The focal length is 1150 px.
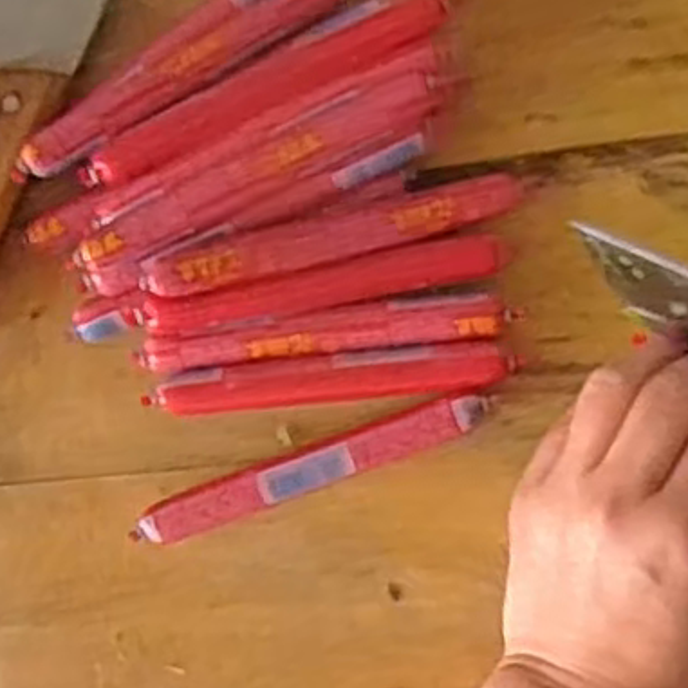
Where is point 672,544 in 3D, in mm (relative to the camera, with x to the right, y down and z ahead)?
(97, 60, 344)

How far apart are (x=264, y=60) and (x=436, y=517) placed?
18.2 centimetres

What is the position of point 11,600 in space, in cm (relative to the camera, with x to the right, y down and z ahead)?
(-12.8, 9.9, 43.7)

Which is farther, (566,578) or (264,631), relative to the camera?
(264,631)

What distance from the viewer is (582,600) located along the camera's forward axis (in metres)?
0.37

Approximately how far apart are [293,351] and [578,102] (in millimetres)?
141

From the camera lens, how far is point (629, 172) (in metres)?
0.43

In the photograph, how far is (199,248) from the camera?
407mm

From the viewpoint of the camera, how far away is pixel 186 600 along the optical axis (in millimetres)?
433

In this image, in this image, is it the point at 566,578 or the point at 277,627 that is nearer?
the point at 566,578

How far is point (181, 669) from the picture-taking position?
42.8 centimetres

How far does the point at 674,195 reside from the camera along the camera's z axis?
0.43m

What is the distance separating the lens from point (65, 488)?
440 millimetres

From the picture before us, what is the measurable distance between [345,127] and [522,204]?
76 mm

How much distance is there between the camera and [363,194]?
41.3 centimetres

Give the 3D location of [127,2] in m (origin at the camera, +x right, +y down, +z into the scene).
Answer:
(-0.085, -0.134, 0.450)

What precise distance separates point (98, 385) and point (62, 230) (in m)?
0.06

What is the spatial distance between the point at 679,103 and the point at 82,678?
0.31 meters

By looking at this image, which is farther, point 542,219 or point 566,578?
point 542,219

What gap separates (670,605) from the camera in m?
0.35

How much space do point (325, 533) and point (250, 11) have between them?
19.9 centimetres
